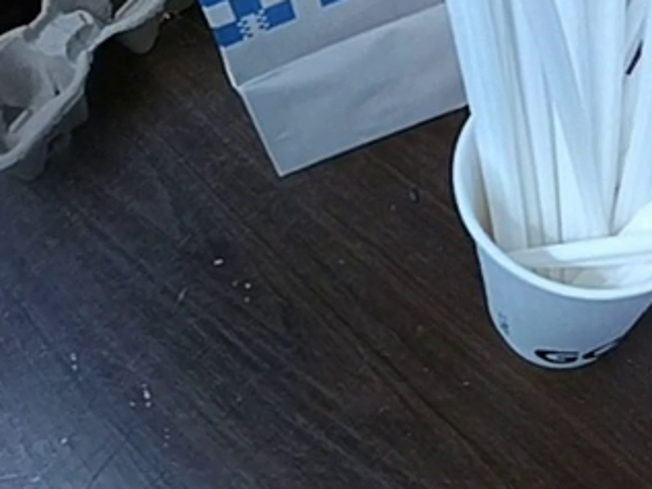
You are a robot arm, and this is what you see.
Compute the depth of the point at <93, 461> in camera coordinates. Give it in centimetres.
31.2
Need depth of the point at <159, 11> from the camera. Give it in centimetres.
39.5
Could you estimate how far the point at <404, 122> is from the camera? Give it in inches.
14.1
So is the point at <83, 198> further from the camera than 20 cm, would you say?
yep
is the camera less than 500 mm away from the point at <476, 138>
yep
